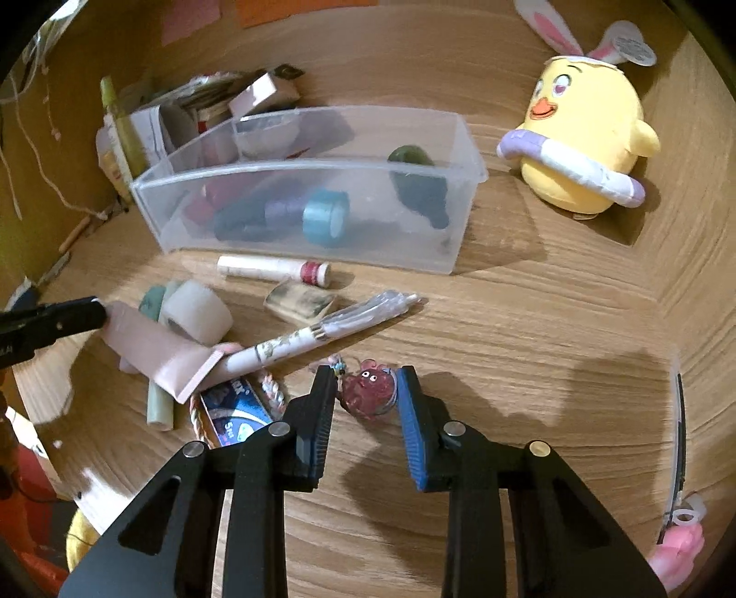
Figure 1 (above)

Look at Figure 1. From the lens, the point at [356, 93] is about 31.1 cm away.
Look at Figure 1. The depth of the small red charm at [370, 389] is 11.9 cm.
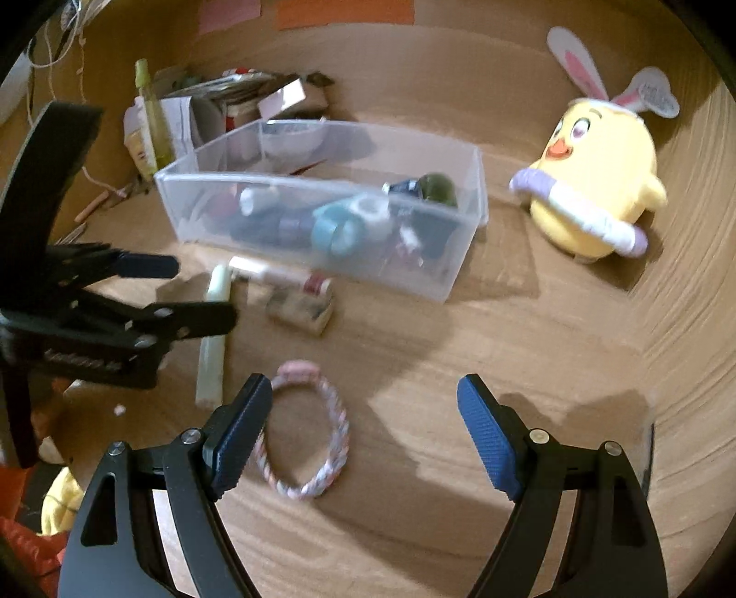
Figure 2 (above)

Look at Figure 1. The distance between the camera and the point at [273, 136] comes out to 27.2 cm.
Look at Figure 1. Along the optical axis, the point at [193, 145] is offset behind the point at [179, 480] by 16.2 cm.
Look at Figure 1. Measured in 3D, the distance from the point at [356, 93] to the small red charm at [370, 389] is 37.9 cm.
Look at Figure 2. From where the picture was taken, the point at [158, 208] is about 29.3 cm away.
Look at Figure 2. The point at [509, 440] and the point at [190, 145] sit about 42.6 cm from each other.
